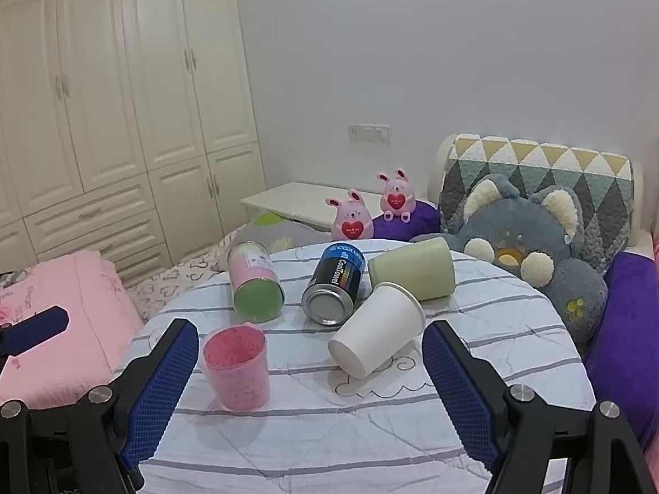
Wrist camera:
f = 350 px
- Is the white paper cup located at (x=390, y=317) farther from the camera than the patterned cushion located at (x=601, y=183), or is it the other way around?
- The patterned cushion.
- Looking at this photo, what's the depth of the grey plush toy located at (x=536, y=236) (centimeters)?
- 78.1 centimeters.
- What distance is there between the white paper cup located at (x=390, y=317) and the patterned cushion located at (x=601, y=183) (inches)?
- 35.7 inches.
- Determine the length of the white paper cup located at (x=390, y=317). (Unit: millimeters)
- 104 millimeters.
